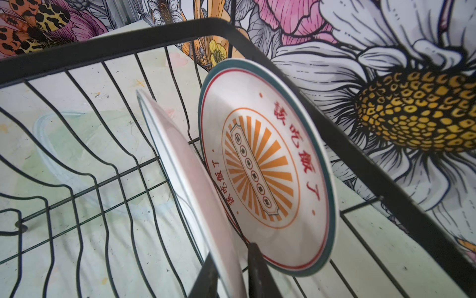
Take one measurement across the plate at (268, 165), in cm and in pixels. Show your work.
Physical size ≈ 14.9 cm
Edges: (217, 65), (324, 264)
Apparent size = √((324 − 217)² + (264 − 65)²) = 226 px
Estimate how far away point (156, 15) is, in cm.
38.8
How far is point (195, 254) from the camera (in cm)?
20.5
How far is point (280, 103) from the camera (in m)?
0.096
